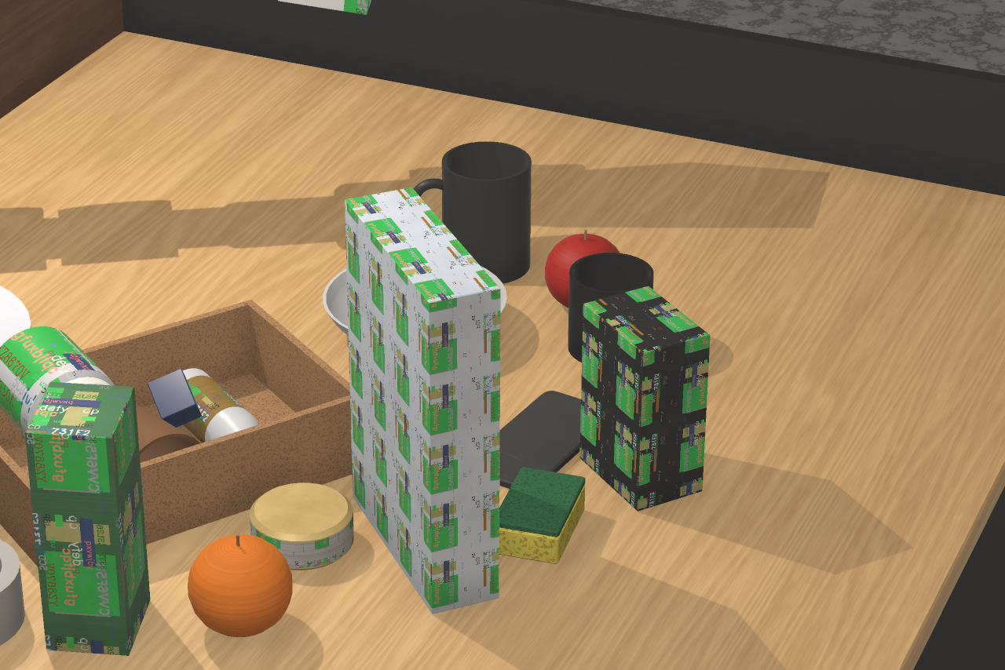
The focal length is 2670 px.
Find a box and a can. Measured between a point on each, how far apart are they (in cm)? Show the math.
Box: at (644, 397), depth: about 219.6 cm
Can: at (305, 523), depth: about 217.0 cm
Offset across the image: about 29.5 cm
Depth offset = 219.6 - 217.0 = 2.6 cm
Straight-line distance = sqrt(offset across the image^2 + depth offset^2) = sqrt(29.5^2 + 2.6^2) = 29.6 cm
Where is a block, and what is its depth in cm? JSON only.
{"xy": [174, 398], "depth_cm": 227.3}
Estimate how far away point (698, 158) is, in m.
2.842
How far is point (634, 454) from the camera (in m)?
2.230
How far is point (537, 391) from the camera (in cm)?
242.1
